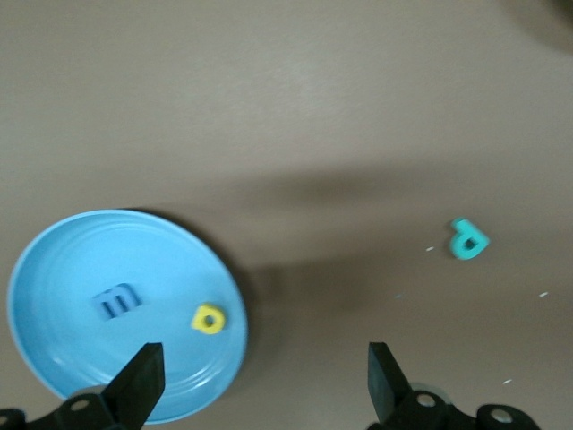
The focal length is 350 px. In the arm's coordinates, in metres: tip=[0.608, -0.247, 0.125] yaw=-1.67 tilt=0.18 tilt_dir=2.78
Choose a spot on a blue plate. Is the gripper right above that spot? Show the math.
Blue plate: pixel (54, 270)
Where the gripper would land: (284, 251)
Error right in the picture ≈ -0.194 m
Error up in the picture ≈ -0.010 m
Picture right, in the arm's axes = (cos(yaw), sin(yaw)) = (cos(-1.67), sin(-1.67)) = (-0.099, -0.995)
Picture up, in the arm's axes = (-sin(yaw), cos(yaw)) = (0.995, -0.099)
Move = error right · picture right + error up · picture up = -0.194 · (-0.099, -0.995) + (-0.010) · (0.995, -0.099) = (0.009, 0.194) m
Target = tip + move = (0.608, -0.247) + (0.009, 0.194) = (0.617, -0.053) m
Distance to move = √(0.009² + 0.194²) = 0.194 m
Lined up (within 0.02 m)? 0.194 ≥ 0.02, so no
